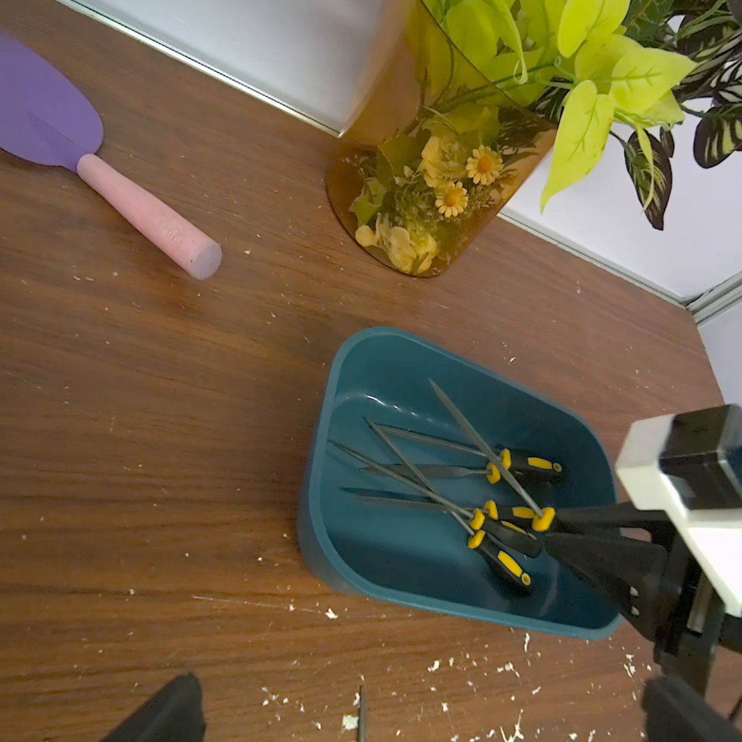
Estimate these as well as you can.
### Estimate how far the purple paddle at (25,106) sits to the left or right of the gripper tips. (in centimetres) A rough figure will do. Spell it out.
Twenty-five centimetres to the left

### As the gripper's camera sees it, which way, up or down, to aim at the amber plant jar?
Up

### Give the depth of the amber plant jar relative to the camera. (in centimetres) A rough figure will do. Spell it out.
Thirty-three centimetres

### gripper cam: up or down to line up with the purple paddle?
Up

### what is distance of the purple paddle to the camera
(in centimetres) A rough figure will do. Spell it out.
Twenty-nine centimetres

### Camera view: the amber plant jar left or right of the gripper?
Right

